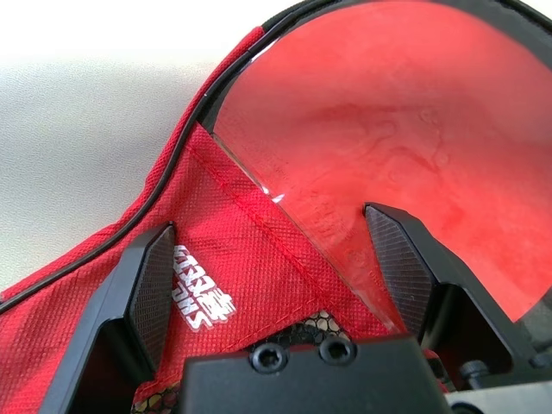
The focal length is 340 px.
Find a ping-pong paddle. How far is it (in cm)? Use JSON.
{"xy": [414, 121], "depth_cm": 13.2}
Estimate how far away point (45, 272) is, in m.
0.120
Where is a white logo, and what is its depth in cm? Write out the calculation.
Location: (201, 289)
Endpoints: (177, 306), (210, 276)
Apparent size = sqrt((210 - 177)^2 + (306 - 276)^2) = 45 px
Physical size ≈ 1.5 cm
Distance from the camera = focal length * physical size / apparent size = 340 * 1.5 / 45 = 11.3 cm
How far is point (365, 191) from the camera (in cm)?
12.1
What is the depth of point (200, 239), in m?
0.118
